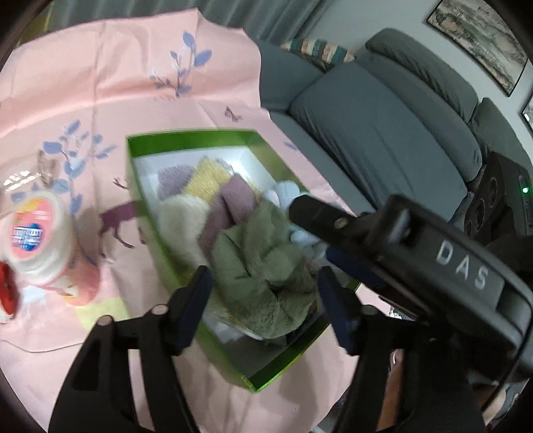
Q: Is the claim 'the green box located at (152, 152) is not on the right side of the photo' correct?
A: yes
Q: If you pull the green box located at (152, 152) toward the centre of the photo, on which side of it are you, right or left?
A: right
